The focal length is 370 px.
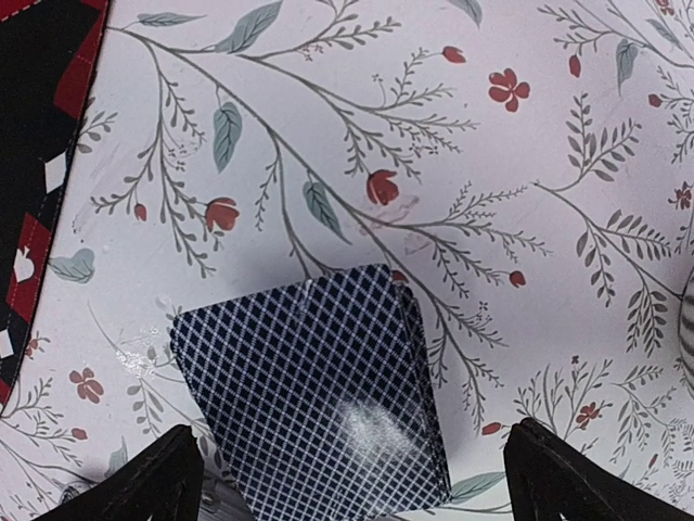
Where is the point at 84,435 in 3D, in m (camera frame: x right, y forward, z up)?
(-0.117, 0.122, -0.078)

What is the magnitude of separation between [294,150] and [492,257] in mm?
76

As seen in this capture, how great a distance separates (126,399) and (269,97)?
0.12 metres

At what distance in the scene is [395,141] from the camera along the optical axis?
0.379 ft

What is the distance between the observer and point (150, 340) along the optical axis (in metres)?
0.12

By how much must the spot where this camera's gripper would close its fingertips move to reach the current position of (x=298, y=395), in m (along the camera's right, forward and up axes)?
(-0.015, 0.004, 0.015)

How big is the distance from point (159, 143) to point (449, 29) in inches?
4.29

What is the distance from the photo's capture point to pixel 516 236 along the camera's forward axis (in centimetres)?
12.1

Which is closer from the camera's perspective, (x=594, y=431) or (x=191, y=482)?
(x=191, y=482)

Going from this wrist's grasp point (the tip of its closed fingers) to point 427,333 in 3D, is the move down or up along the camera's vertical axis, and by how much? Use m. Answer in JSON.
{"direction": "up", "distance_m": 0.027}

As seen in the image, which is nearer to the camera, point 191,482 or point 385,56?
point 191,482

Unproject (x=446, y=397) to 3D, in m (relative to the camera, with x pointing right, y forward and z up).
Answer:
(0.036, 0.127, -0.051)

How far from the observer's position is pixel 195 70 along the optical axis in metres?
0.11

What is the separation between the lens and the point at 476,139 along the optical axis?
11.7 cm

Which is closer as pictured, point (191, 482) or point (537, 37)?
point (191, 482)

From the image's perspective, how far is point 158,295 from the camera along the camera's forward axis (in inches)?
4.61

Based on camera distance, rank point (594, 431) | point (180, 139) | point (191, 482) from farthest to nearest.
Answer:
point (594, 431), point (180, 139), point (191, 482)

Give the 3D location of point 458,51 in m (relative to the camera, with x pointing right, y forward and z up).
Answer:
(0.039, 0.113, 0.073)

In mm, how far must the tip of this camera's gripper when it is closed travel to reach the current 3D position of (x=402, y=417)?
16

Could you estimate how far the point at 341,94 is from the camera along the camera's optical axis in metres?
0.11

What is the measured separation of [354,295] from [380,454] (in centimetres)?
5.0

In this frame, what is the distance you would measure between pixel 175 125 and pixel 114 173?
1.12 inches

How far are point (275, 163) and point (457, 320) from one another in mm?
81

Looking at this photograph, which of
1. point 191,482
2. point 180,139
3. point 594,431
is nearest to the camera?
point 191,482

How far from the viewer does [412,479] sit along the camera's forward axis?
0.331 feet

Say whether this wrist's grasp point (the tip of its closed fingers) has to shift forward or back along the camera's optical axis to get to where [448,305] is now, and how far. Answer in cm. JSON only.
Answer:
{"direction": "forward", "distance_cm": 2.9}

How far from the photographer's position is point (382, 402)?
0.319 feet
